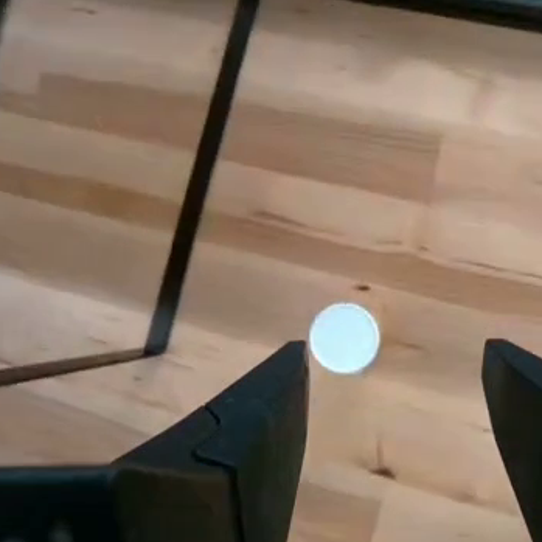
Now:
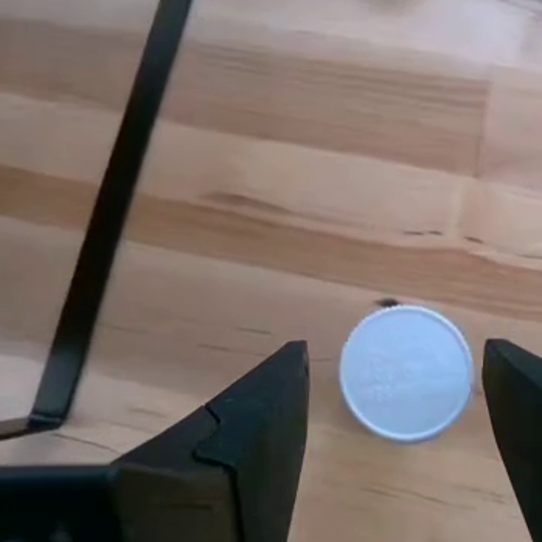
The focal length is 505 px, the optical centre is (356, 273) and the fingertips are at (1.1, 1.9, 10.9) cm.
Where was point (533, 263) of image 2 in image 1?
[461, 265]
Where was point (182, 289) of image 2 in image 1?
[233, 273]
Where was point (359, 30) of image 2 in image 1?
[352, 94]
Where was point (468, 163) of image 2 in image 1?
[422, 194]
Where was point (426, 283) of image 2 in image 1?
[388, 276]
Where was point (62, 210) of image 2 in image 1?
[159, 219]
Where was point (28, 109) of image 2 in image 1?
[136, 149]
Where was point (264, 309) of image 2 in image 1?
[284, 289]
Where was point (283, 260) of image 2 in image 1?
[296, 257]
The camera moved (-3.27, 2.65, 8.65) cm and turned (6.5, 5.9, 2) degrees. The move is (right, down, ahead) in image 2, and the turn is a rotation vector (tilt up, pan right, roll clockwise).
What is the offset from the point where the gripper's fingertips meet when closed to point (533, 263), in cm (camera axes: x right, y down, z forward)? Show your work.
In image 1: (461, 265)
Lens distortion: small
With the camera's turn undone = (461, 265) rotated by (-6.5, -5.9, -2) degrees = (409, 319)
Disparity in x = 409 - 533 = -124 px
Pixels from centre = 409 - 356 = 53 px
Depth = (focal length × move right - pixels from centre × move ahead) / disparity = (505 × (-3.27) - 53 × 8.65) / (-124) = (-1651.35 - 458.45) / (-124) = -2109.8 / (-124) = 17.0 cm
Right of the camera = (x - centre x) × depth / focal length = (533 - 356) × 17.0 / 505 = 6.0 cm
Down from the camera = (y - centre y) × depth / focal length = (263 - 273) × 17.0 / 505 = -0.3 cm
From the fingertips = (right, down, depth) - fingertips = (6.0, -0.3, 17.0) - (1.1, 1.9, 10.9) = (4.9, -2.2, 6.1) cm
If I closed now, would that point be between the fingertips? no
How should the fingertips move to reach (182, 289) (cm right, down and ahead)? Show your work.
In image 1: (233, 273)
Lens distortion: small
With the camera's turn undone = (233, 273) rotated by (-6.5, -5.9, -2) degrees = (176, 337)
Disparity in y = 337 - 289 = 48 px
Pixels from centre = 337 - 273 = 64 px
Depth = (focal length × move down - pixels from centre × move ahead) / disparity = (505 × 2.65 - 64 × 8.65) / 48 = (1338.25 - 553.6) / 48 = 784.65 / 48 = 16.3 cm
Right of the camera = (x - centre x) × depth / focal length = (182 - 356) × 16.3 / 505 = -5.6 cm
Down from the camera = (y - centre y) × depth / focal length = (289 - 273) × 16.3 / 505 = 0.5 cm
From the fingertips = (right, down, depth) - fingertips = (-5.6, 0.5, 16.3) - (1.1, 1.9, 10.9) = (-6.7, -1.4, 5.4) cm
If I closed now, would that point be between the fingertips? no
